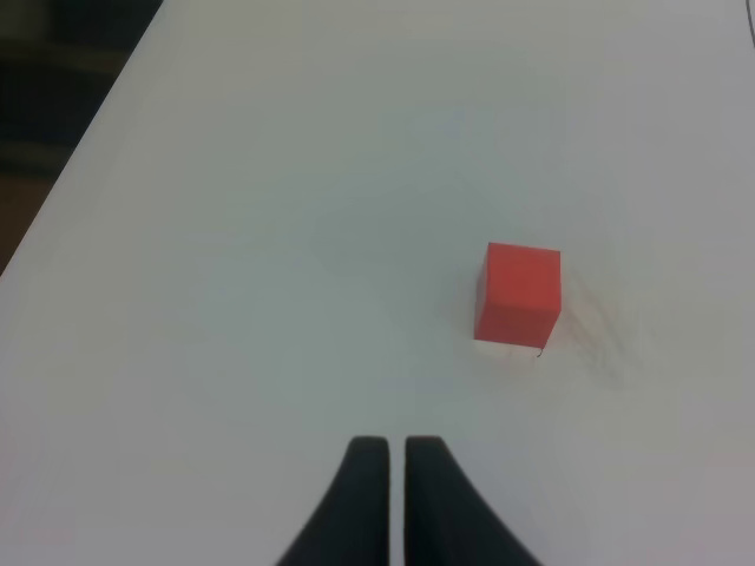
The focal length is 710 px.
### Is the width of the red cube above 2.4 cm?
Yes

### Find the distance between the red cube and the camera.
36.3 cm

